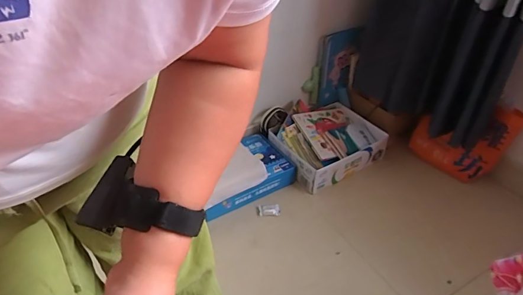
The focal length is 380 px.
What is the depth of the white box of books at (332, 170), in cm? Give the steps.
Edge pixels: (296, 178), (387, 134)
Actual size ≈ 37.3 cm
Size in pixels = sqrt((387 - 296)^2 + (178 - 134)^2) = 101 px
Distance from the camera = focal length * actual size / size in pixels = 380 * 37.3 / 101 = 140.3 cm
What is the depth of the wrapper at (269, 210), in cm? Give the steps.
Edge pixels: (256, 211), (280, 210)
Actual size ≈ 7.6 cm
Size in pixels = sqrt((280 - 256)^2 + (211 - 210)^2) = 24 px
Distance from the camera = focal length * actual size / size in pixels = 380 * 7.6 / 24 = 120.3 cm
